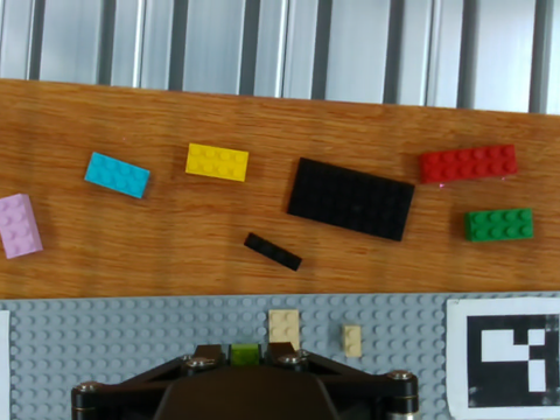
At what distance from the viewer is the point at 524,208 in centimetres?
28.7

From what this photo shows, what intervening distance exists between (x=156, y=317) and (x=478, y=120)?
0.207m

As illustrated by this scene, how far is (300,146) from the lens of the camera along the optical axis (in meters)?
0.293

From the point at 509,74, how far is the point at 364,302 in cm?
14.9

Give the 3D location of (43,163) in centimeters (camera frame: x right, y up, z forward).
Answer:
(-13.1, 2.6, 28.7)

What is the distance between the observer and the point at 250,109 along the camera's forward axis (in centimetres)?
29.3

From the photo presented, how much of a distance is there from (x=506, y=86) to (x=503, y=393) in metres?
0.167

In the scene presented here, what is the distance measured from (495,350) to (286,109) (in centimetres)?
17.3

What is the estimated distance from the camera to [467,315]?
29.1cm

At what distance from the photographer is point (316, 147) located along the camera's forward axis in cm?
29.4

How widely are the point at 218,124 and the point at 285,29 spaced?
2.53 inches

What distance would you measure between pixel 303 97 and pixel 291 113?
0.038 ft

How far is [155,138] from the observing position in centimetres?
29.0

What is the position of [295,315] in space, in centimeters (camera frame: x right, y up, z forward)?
(0.9, -5.7, 28.6)

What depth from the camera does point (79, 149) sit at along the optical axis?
11.34 inches

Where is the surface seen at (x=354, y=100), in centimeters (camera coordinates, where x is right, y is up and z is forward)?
(4.1, 6.0, 29.6)

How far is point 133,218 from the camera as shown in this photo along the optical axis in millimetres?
288

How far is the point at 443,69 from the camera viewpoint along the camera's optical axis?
0.298 meters
